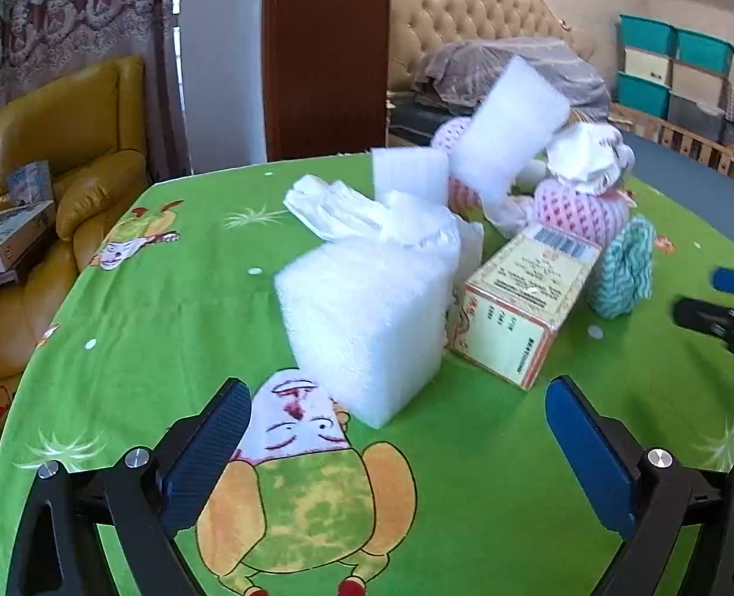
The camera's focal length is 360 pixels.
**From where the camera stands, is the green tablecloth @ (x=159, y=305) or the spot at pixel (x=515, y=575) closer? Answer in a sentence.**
Checking the green tablecloth @ (x=159, y=305) against the spot at pixel (x=515, y=575), the one with less depth is the spot at pixel (x=515, y=575).

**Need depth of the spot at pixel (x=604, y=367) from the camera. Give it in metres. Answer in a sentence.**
The camera sees the spot at pixel (x=604, y=367) at a depth of 0.186 metres.

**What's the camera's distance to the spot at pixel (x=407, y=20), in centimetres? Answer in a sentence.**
The spot at pixel (x=407, y=20) has a depth from the camera of 155.3 centimetres.

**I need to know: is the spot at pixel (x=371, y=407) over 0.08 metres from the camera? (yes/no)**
Yes.

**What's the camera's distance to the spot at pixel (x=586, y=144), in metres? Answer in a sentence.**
Seen from the camera, the spot at pixel (x=586, y=144) lies at a depth of 0.199 metres.

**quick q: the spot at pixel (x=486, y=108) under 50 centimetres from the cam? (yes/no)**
Yes.

